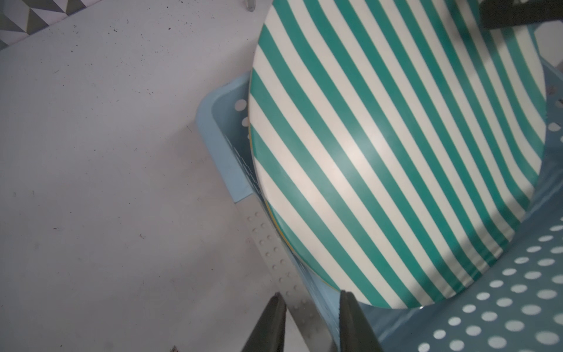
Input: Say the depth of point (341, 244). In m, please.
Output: 0.136
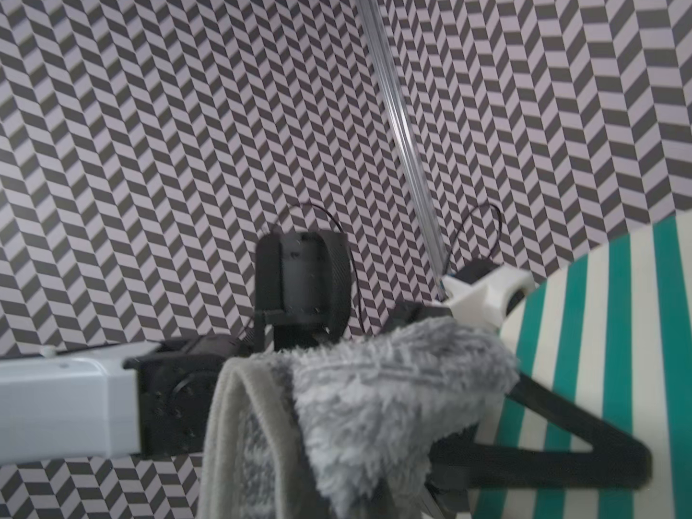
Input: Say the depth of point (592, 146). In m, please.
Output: 0.439
